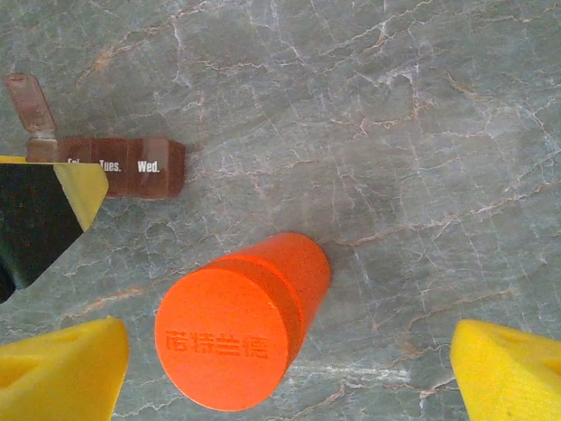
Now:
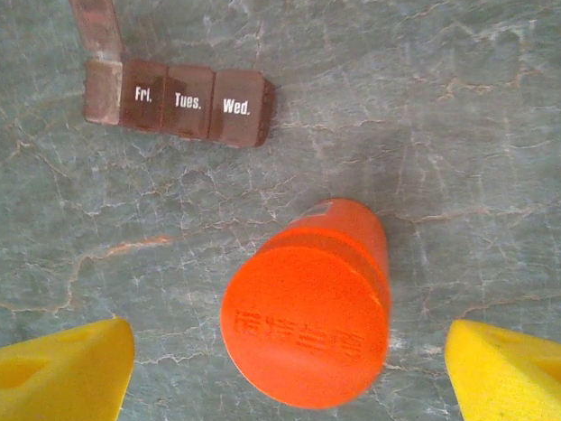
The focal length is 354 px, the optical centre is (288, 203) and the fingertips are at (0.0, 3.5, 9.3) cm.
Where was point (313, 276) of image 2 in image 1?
[222, 292]
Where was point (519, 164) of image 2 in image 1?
[430, 183]
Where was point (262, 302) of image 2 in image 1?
[186, 320]
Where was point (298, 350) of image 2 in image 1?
[219, 358]
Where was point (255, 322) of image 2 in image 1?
[182, 339]
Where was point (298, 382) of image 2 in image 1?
[223, 387]
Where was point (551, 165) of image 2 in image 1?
[457, 180]
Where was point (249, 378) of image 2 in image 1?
[184, 392]
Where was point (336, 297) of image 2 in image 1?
[242, 308]
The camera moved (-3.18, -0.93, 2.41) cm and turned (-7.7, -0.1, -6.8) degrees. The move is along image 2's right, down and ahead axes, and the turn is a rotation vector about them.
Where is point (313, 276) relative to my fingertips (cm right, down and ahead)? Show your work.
In image 1: (222, 292)
Lens distortion: small
Corrected for the turn = (222, 292) rotated by (7.7, 0.1, 6.8) degrees = (217, 235)
Shift in x = 217 - 313 = -96 px
Pixels from centre = 217 - 288 = -71 px
Depth = (focal length * move right - pixels from centre * move ahead) / shift = (354 * (-3.18) - (-71) * 2.41) / (-96) = (-1125.72 - (-171.11)) / (-96) = -954.61 / (-96) = 9.9 cm
Right of the camera = (x - centre x) * depth / focal length = (313 - 288) * 9.9 / 354 = 0.7 cm
Down from the camera = (y - centre y) * depth / focal length = (276 - 203) * 9.9 / 354 = 2.0 cm
Offset = (right, down, depth) - fingertips = (0.7, 2.0, 9.9) - (0.0, 3.5, 9.3) = (0.7, -1.5, 0.6) cm
Between the fingers? maybe
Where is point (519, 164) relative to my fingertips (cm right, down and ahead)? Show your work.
In image 1: (430, 183)
Lens distortion: small
Corrected for the turn = (430, 183) rotated by (7.7, 0.1, 6.8) degrees = (437, 152)
Shift in x = 437 - 519 = -82 px
Pixels from centre = 437 - 288 = 149 px
Depth = (focal length * move right - pixels from centre * move ahead) / shift = (354 * (-3.18) - 149 * 2.41) / (-82) = (-1125.72 - 359.09) / (-82) = -1484.81 / (-82) = 18.1 cm
Right of the camera = (x - centre x) * depth / focal length = (519 - 288) * 18.1 / 354 = 11.8 cm
Down from the camera = (y - centre y) * depth / focal length = (164 - 203) * 18.1 / 354 = -2.0 cm
Offset = (right, down, depth) - fingertips = (11.8, -2.0, 18.1) - (0.0, 3.5, 9.3) = (11.8, -5.5, 8.8) cm
Between the fingers? no
